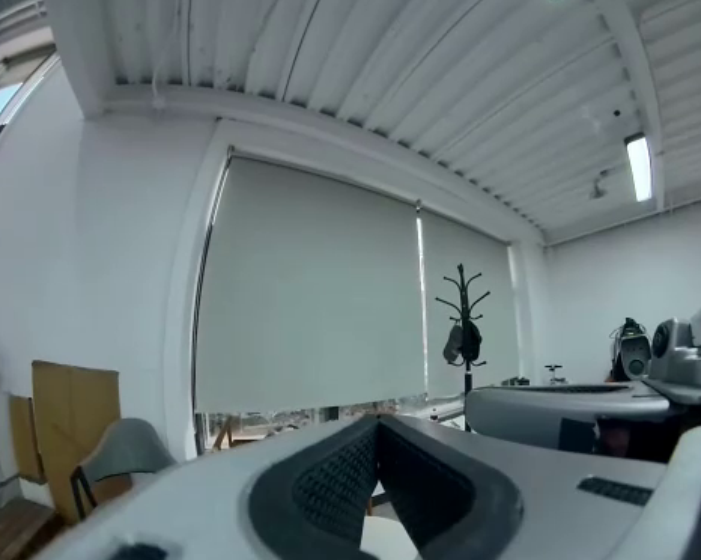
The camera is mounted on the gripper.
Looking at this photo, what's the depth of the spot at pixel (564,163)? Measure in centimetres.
approx. 172 cm
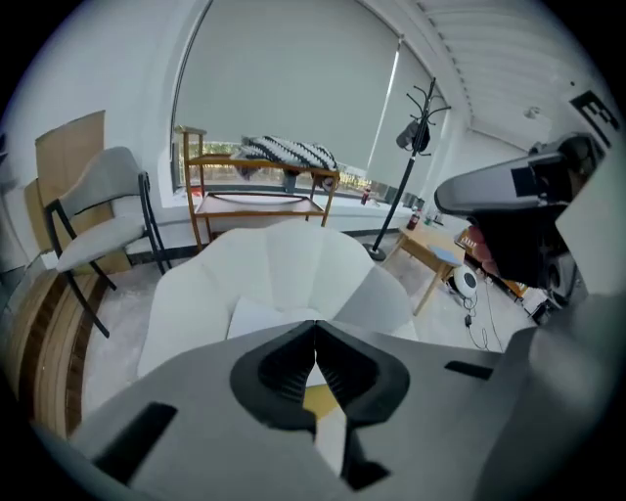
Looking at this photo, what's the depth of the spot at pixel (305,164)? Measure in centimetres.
approx. 58 cm
